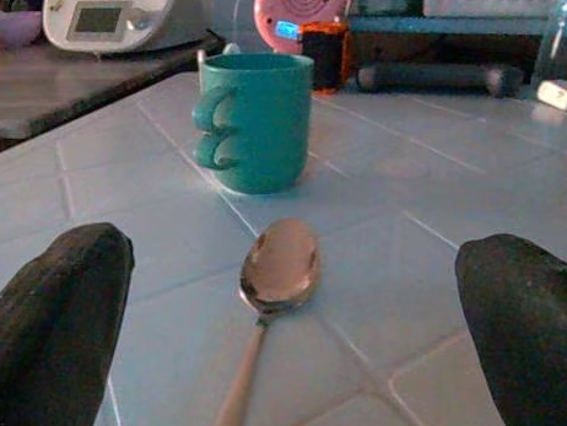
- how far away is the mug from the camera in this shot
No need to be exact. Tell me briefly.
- The mug lies at roughly 0.33 m from the camera.
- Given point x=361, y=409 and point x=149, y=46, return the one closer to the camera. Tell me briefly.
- Weighing point x=361, y=409 against point x=149, y=46 for camera distance, the nearer is point x=361, y=409.
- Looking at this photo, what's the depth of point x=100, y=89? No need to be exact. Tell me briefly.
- The camera is separated from point x=100, y=89 by 0.69 m.
